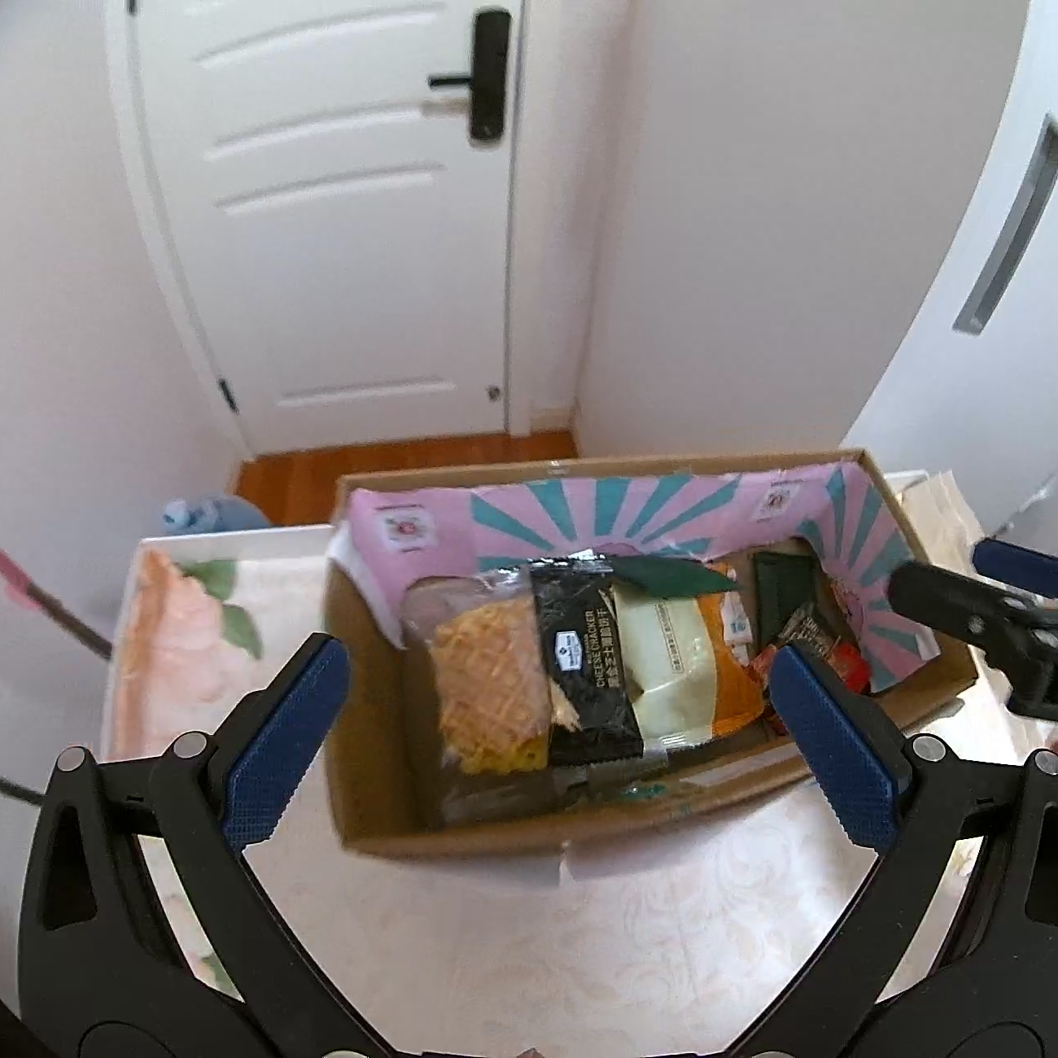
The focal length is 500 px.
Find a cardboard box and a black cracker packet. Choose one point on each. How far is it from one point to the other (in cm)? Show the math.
Cardboard box: pixel (373, 802), depth ≈ 16.9 cm
Black cracker packet: pixel (572, 589), depth ≈ 22.5 cm
Difference across the image ≈ 11.9 cm
Depth difference = 22.5 − 16.9 = 5.6 cm
Distance = √(difference across the image² + depth difference²) = √(11.9² + 5.6²) = 13.2 cm
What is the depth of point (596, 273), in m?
1.029
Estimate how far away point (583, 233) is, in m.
0.945
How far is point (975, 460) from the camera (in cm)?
44.8
